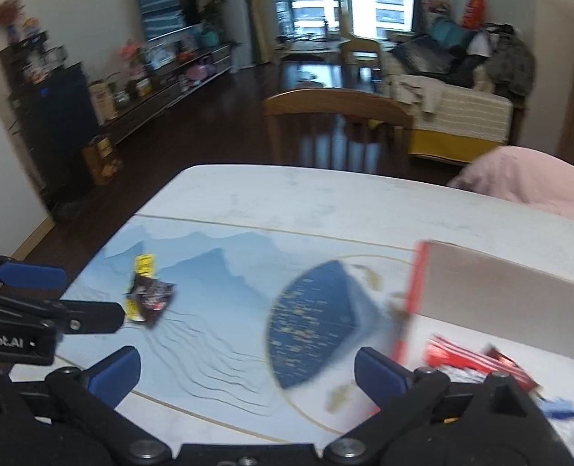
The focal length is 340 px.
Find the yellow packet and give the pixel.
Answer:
[144, 265]

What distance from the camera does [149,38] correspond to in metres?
2.914

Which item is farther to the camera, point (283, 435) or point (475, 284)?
point (475, 284)

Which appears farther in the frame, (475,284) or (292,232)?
(292,232)

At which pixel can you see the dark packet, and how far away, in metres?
(153,298), 0.378 metres

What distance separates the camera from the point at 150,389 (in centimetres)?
31.4

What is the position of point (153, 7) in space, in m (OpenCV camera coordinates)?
(-1.305, -2.458, 2.830)

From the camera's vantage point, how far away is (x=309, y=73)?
377.7cm

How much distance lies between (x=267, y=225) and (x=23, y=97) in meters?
2.134

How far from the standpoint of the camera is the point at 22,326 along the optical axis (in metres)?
0.098

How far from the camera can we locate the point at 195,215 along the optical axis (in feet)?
1.785

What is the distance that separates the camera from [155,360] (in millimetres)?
341

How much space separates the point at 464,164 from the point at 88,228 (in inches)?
88.84

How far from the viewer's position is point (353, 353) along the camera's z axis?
343 mm

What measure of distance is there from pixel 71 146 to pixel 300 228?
212.8 centimetres

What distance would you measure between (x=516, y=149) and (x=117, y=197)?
2.119 meters

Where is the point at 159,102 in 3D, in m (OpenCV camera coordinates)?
(-1.125, -1.225, 2.797)

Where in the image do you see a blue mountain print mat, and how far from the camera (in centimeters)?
(210,279), 43.4 centimeters

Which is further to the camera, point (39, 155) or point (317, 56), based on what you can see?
point (317, 56)

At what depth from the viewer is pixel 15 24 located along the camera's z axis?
1.404 metres
